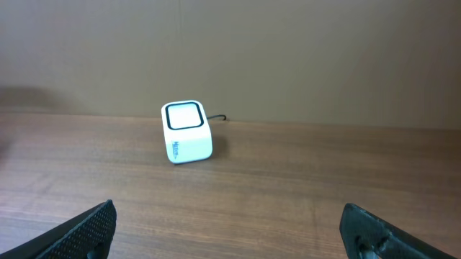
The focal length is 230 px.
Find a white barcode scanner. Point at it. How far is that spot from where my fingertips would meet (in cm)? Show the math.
Where the fingertips would meet: at (227, 214), depth ~ 9.5 cm
White barcode scanner: at (186, 126), depth ~ 46.1 cm
Ahead = object depth - fingertip depth = 46.1 - 9.5 = 36.6 cm
Right of the fingertips ~ -8.2 cm
Down from the fingertips ~ -3.9 cm
Total distance = sqrt(ahead**2 + right**2 + down**2) = sqrt(36.6**2 + (-8.2)**2 + (-3.9)**2) = 37.7 cm
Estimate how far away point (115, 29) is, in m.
0.58
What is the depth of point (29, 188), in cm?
40.2
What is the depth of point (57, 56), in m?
0.64
